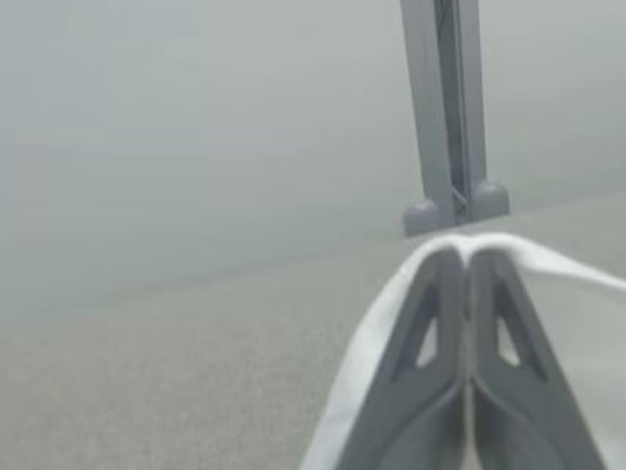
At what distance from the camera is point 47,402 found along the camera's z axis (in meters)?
0.43

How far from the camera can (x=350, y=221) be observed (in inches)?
29.00

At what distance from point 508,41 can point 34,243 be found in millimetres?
481

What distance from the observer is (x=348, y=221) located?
2.416 ft

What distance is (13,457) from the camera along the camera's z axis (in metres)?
0.39

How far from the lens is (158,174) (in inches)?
27.57

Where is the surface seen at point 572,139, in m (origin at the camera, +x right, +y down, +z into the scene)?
(0.271, -0.101, 0.715)

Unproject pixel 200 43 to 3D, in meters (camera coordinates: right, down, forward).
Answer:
(-0.093, -0.164, 0.643)

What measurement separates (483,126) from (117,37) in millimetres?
340

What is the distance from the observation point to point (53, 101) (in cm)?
66.2

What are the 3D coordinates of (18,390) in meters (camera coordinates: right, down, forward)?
(-0.163, 0.088, 0.450)

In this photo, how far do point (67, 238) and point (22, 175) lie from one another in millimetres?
70

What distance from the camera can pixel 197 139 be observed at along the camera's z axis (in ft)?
2.25

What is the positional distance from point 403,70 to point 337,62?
61 millimetres

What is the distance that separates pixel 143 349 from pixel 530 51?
44.7cm

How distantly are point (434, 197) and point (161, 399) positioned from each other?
1.323 ft

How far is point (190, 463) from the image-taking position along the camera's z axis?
0.35 metres

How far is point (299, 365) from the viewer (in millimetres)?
405
